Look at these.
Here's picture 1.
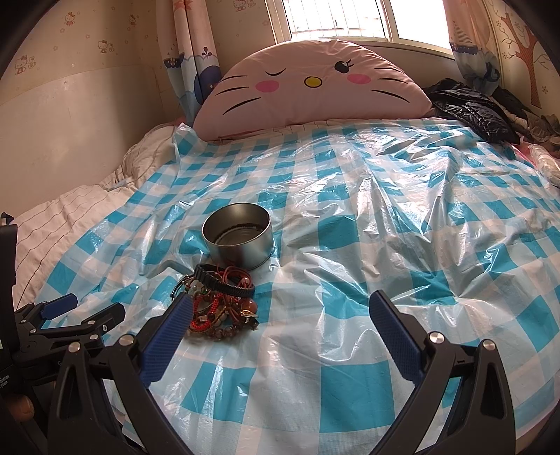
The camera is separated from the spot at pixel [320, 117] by 80 centimetres.
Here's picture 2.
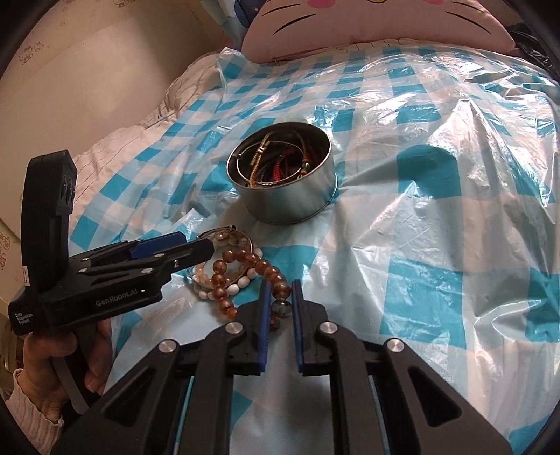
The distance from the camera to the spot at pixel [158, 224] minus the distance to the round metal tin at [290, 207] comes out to 11 centimetres.
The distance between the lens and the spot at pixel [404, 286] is 11 centimetres.
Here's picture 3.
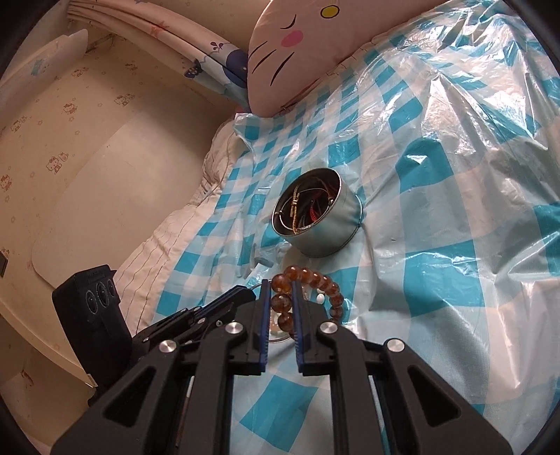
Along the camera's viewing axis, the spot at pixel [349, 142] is 30 centimetres out.
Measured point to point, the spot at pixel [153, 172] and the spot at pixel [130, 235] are 32 centimetres apart.
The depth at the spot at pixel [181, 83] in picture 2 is 62 centimetres.
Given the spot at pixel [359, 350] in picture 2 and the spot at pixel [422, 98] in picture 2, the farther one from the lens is the spot at pixel [422, 98] in picture 2.
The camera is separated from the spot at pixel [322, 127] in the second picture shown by 24 centimetres.
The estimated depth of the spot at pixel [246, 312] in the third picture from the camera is 10 centimetres.
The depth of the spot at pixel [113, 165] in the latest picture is 71 centimetres.
